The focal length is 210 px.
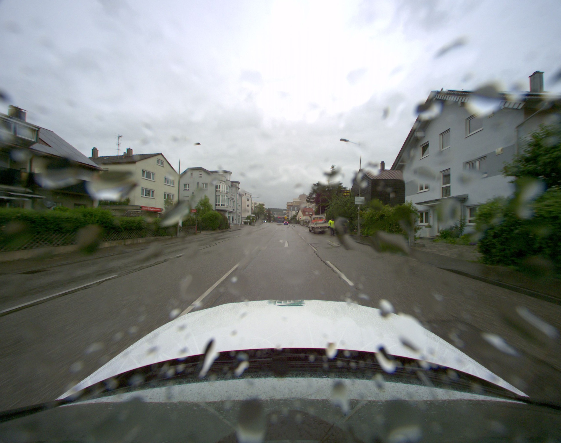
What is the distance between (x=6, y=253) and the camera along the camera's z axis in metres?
7.67

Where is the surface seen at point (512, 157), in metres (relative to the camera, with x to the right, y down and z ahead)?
(6.82, -1.86, 6.28)

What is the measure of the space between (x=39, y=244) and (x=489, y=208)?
1671cm

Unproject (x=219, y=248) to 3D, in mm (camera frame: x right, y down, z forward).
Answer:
(-3700, 1587, 11952)

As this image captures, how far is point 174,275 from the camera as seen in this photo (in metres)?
6.14

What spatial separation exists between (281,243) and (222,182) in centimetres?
3511

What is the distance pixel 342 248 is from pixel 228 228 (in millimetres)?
29182

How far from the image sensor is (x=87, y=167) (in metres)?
20.7

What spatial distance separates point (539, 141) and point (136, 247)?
17040mm

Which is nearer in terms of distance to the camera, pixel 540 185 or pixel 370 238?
pixel 540 185

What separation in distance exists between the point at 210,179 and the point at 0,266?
39308 millimetres

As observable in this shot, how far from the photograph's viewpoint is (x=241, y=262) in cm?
796

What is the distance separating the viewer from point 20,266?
733 centimetres

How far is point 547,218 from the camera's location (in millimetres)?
4824

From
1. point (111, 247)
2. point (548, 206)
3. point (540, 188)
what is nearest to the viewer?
point (548, 206)

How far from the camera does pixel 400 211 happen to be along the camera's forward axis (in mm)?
11866

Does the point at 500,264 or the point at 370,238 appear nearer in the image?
the point at 500,264

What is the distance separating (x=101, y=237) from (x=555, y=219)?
17.7 metres

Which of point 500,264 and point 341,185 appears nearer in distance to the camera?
point 500,264

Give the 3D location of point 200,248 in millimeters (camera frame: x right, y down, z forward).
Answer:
(-4867, 1618, 12190)

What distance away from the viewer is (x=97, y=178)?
21830mm

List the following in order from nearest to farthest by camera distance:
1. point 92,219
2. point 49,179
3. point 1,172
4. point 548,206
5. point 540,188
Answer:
point 548,206 < point 540,188 < point 92,219 < point 1,172 < point 49,179

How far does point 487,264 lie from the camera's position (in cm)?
661
